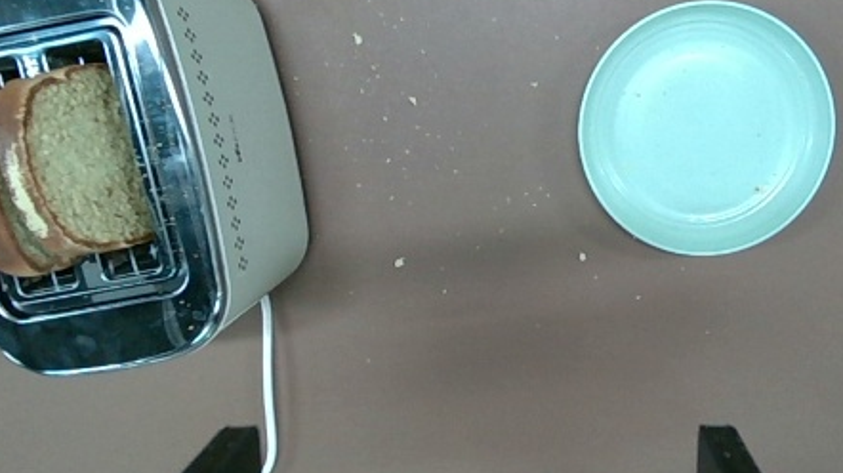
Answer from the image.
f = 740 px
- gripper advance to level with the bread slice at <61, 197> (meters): 0.231
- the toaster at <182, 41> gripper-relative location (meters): left by 0.195; up by 0.110; forward by 0.281
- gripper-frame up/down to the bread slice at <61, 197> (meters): up by 0.023
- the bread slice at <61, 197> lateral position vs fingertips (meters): left by 0.240
